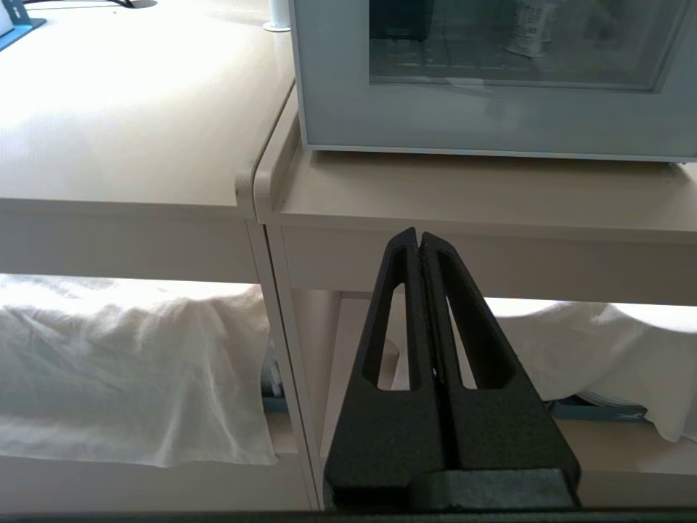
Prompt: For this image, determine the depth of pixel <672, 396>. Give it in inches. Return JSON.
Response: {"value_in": 26}

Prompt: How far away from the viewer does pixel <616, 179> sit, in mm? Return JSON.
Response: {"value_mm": 437}

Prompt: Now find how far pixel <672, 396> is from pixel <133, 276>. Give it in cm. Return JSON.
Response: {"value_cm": 73}

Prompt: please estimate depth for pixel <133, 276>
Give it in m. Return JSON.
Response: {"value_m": 0.49}

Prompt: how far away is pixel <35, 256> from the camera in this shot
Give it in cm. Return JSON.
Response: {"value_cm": 48}

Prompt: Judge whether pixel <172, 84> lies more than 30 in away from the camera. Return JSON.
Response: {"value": false}

